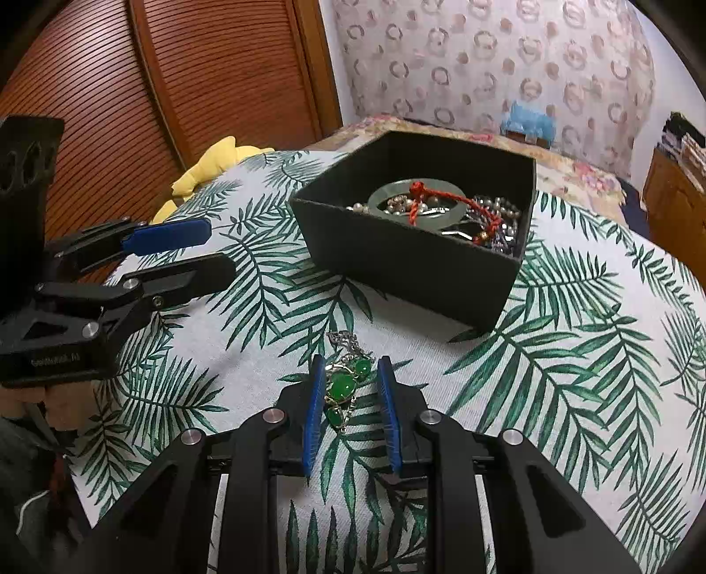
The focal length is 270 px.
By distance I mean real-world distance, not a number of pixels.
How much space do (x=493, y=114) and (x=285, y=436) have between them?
2084mm

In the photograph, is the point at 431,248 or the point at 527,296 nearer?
the point at 431,248

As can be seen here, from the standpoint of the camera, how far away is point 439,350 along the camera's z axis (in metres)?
0.137

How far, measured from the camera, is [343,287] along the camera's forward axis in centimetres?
17.6

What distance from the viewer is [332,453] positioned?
0.113 metres

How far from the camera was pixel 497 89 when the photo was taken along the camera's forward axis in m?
1.202

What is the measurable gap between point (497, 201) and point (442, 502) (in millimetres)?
205

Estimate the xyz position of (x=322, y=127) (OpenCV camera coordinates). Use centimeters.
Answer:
(-15.0, -88.7, 121.0)

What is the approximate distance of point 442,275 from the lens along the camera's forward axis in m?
0.124

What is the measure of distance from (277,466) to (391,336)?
3.81 inches

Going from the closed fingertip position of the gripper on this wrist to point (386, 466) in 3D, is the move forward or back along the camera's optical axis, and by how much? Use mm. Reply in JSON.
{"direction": "back", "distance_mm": 24}

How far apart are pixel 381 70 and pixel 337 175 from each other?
212.0cm

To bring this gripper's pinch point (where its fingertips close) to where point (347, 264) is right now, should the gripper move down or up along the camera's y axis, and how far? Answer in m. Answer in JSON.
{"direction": "up", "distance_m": 0.057}

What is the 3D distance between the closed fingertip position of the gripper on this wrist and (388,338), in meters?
0.030

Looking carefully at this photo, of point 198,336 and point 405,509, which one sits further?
point 198,336

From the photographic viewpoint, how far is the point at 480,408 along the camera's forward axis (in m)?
0.113

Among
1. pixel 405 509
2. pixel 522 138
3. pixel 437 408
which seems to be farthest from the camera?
pixel 522 138

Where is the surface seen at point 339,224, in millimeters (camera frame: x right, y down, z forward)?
(-7, -39, 141)

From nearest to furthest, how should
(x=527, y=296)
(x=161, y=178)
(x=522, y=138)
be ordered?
1. (x=527, y=296)
2. (x=161, y=178)
3. (x=522, y=138)

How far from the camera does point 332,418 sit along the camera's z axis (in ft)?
0.403

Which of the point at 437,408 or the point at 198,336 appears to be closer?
the point at 437,408

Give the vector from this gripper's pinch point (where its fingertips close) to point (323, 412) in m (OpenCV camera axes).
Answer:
(-0.015, 0.020, -0.003)

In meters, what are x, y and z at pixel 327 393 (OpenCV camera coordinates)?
(-0.012, 0.046, 0.126)

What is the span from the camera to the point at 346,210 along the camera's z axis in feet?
0.425

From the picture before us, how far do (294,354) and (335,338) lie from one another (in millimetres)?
25

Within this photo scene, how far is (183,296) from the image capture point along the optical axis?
0.314 ft

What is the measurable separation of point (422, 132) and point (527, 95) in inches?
37.77
